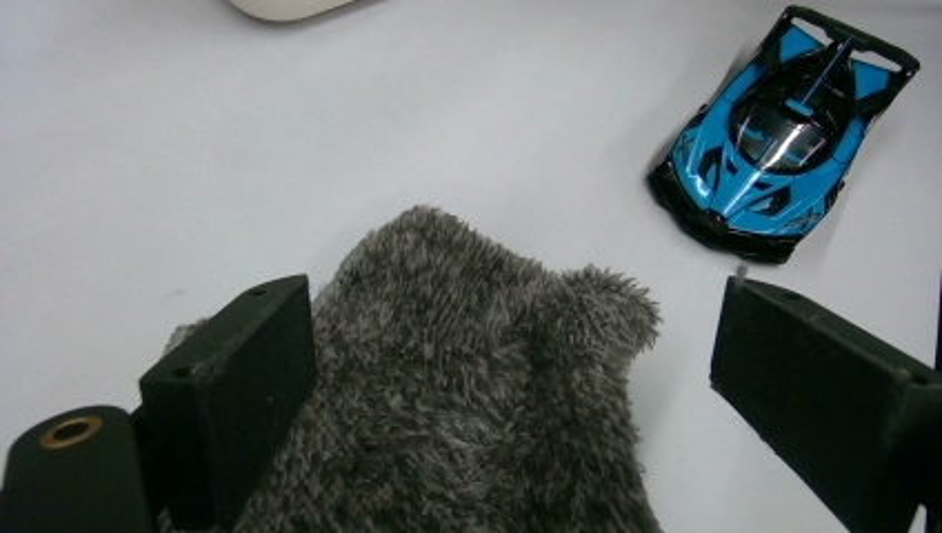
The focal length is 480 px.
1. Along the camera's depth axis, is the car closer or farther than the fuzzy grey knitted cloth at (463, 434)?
farther
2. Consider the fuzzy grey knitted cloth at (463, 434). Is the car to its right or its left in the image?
right
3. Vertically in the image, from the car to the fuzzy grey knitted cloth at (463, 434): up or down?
down
